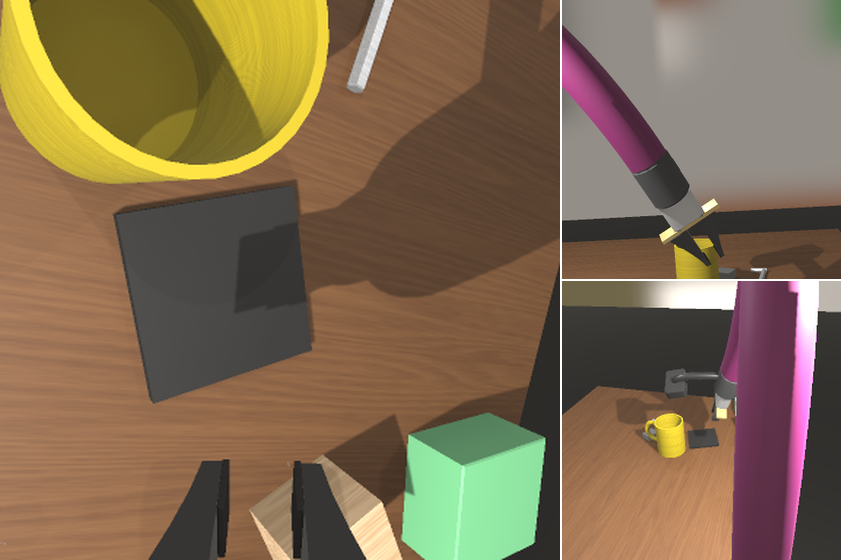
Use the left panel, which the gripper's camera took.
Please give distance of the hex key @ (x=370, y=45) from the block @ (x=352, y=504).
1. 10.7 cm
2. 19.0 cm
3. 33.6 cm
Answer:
2
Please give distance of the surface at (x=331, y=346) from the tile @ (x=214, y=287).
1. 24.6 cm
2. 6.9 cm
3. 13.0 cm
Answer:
2
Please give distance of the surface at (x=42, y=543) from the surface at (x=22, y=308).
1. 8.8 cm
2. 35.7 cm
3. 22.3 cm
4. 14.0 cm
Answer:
1
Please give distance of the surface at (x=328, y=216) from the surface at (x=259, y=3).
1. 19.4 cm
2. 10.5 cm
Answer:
2
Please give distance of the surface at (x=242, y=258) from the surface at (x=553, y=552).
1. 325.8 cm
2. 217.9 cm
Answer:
2
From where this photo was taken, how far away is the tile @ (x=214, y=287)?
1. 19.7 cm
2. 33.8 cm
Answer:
1
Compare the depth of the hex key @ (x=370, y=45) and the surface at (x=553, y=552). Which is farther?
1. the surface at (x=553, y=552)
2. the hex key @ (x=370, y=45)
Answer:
1
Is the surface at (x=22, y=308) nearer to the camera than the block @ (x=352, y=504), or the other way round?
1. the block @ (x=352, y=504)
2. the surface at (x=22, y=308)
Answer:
2
